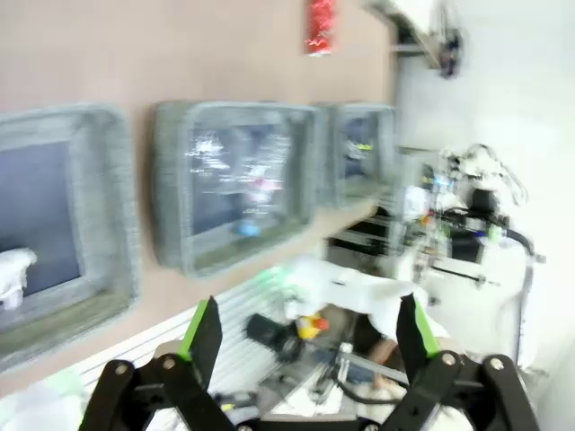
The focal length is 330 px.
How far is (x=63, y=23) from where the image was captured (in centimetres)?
24.2

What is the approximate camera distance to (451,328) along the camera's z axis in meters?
3.430

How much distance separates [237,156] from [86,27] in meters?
0.284

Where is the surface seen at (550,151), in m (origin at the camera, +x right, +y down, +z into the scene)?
(2.573, -0.687, 2.447)

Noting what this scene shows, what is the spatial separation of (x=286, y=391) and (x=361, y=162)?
0.775 metres

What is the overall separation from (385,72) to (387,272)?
1483mm

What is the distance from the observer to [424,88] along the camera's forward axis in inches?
122.89

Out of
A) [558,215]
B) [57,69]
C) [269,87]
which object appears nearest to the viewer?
[57,69]

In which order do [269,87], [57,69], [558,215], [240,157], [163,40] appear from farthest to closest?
[558,215]
[269,87]
[240,157]
[163,40]
[57,69]

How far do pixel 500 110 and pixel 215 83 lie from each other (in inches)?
129.93

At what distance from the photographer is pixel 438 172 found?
2159 millimetres

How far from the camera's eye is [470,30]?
2.627 meters

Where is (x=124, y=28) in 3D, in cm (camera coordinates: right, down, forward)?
(-19.7, -22.8, 30.3)

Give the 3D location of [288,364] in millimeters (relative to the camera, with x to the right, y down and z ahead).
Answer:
(-7, 503, 1067)

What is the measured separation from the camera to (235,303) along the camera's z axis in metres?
0.812

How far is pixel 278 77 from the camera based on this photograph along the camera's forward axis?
0.538 meters

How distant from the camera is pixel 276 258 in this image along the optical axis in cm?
66.2

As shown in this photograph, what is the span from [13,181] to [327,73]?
614 millimetres

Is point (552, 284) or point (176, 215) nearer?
point (176, 215)

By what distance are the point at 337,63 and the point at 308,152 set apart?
27.1 cm

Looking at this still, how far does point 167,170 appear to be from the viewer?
13.86 inches

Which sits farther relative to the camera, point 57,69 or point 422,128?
point 422,128

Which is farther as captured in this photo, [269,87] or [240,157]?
[269,87]
